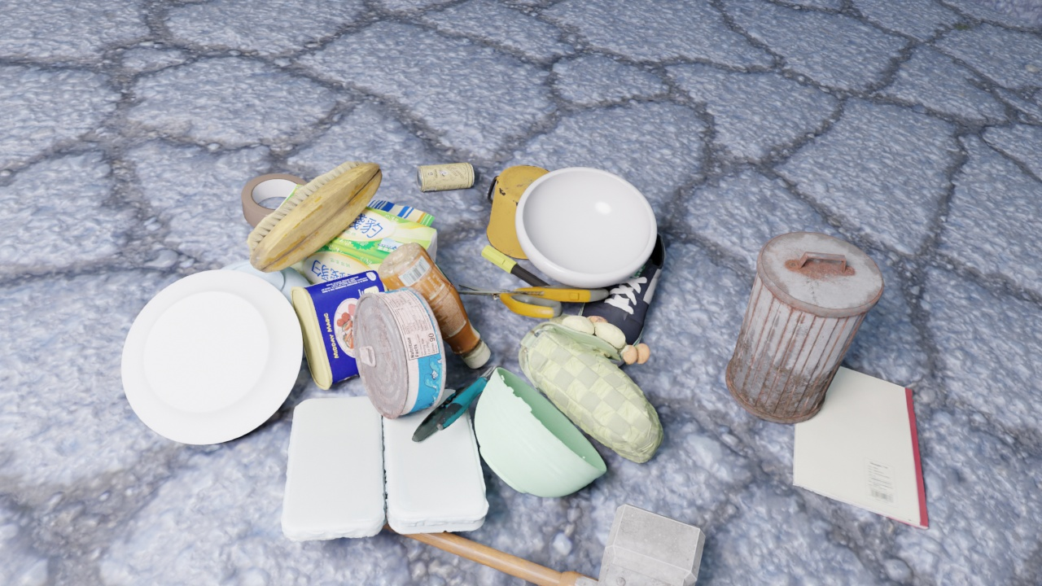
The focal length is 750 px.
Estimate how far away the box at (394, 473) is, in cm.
74.1
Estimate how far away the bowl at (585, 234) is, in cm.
94.6
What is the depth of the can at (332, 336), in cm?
83.3
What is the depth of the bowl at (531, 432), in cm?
75.8
